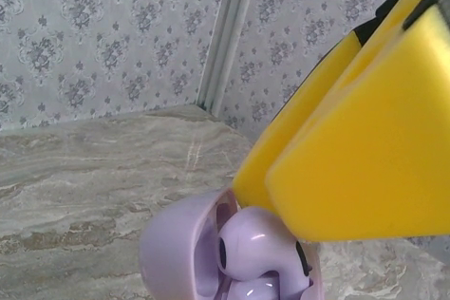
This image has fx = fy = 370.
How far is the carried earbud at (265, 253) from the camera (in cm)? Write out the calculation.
Actual span: about 1.9 cm
Edge pixels: (222, 228), (308, 278)
Span in pixels = sqrt((308 - 222)^2 + (278 - 228)^2) = 99 px
Depth = focal length * actual span / span in pixels = 370 * 1.9 / 99 = 7.1 cm
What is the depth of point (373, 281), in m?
0.51
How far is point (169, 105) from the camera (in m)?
0.80
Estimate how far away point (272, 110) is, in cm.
80.1
